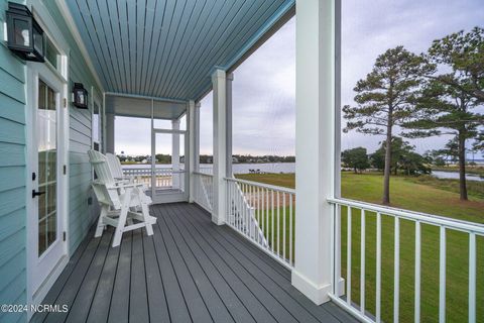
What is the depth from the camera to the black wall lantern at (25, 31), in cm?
130.6
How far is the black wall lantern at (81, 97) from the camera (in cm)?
265.1
